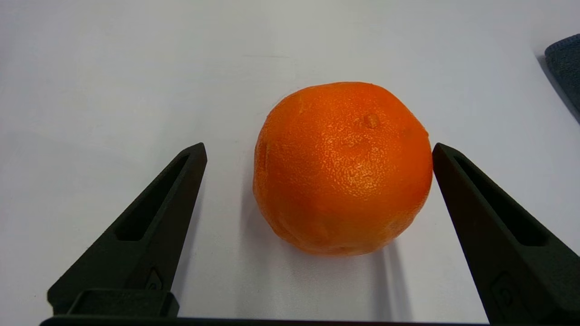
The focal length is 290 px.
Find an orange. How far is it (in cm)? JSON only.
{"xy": [343, 164], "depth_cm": 9.9}
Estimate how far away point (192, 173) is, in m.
0.11
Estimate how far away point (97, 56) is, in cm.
20.9
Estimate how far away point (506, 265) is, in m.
0.08
